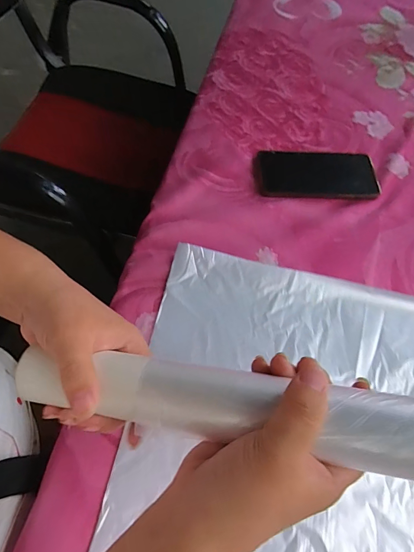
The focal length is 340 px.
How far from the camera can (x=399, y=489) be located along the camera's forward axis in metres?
0.311

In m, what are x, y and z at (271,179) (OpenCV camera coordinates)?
(0.086, -0.130, 0.455)

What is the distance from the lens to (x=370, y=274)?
41.7cm

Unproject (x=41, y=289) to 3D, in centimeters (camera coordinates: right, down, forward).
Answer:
(-11.1, 0.9, 22.7)

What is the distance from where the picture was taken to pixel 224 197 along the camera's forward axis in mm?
448

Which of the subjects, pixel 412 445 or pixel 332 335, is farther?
pixel 332 335

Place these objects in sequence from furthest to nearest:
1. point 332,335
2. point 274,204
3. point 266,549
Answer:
point 274,204, point 332,335, point 266,549

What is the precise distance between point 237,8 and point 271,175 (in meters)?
0.398

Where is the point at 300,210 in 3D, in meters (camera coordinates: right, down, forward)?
(0.122, -0.086, 0.442)

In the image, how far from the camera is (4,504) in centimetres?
29.3

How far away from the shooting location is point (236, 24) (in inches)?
23.89

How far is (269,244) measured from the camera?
1.380ft

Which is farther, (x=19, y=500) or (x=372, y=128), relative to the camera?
(x=372, y=128)

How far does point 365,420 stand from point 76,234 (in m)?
0.603

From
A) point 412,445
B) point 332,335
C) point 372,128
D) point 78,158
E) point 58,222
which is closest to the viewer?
point 412,445

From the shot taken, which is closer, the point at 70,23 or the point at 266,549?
the point at 266,549

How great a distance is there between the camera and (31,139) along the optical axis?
77.6 centimetres

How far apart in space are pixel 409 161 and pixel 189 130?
32.3cm

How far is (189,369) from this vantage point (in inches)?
8.00

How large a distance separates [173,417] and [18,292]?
0.449 ft

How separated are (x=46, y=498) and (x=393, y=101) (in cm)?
69.2

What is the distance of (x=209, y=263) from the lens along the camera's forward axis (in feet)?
1.280

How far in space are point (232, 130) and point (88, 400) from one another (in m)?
0.430
